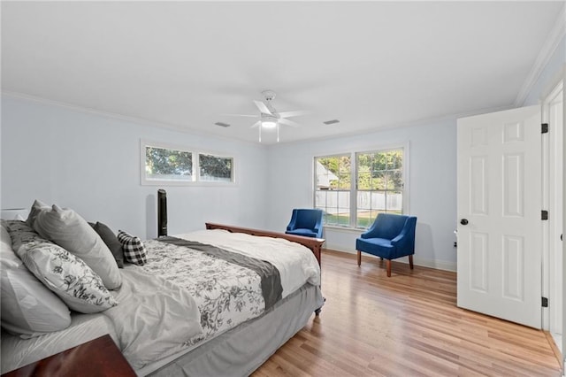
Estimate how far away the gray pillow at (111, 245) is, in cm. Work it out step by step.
Edges: (90, 222), (122, 268)
Physical size ~ 44.3 cm
Apparent size = sqrt((122 - 90)**2 + (268 - 222)**2) = 56 px
Focal length ~ 260 px
Distance = focal length * physical size / apparent size = 260 * 44.3 / 56 = 205.7 cm
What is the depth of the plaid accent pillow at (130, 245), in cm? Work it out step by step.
Edges: (119, 230), (144, 264)
Physical size ~ 34.6 cm
Apparent size = sqrt((144 - 119)**2 + (264 - 230)**2) = 42 px
Distance = focal length * physical size / apparent size = 260 * 34.6 / 42 = 214.2 cm
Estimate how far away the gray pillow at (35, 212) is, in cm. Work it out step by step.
Edges: (46, 204), (27, 224)
Physical size ~ 20.0 cm
Apparent size = sqrt((46 - 27)**2 + (224 - 204)**2) = 28 px
Distance = focal length * physical size / apparent size = 260 * 20.0 / 28 = 185.7 cm
